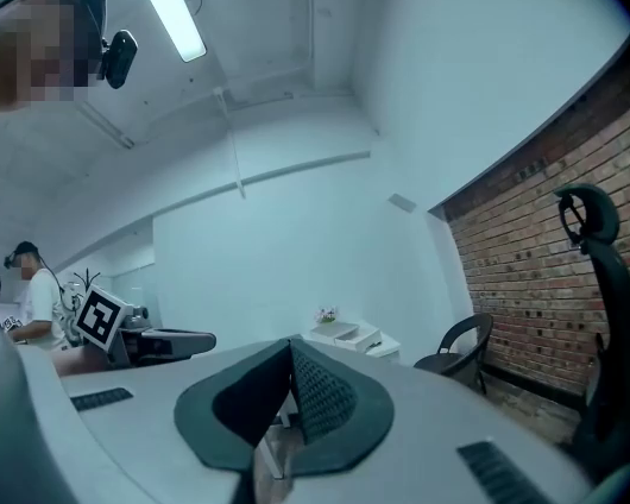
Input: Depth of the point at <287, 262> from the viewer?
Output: 4.6 feet.
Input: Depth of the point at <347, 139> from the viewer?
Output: 5.2 feet.
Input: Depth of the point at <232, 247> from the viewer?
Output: 4.6 feet.
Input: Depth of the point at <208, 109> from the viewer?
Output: 5.1 feet.
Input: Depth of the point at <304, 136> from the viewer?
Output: 5.2 feet.
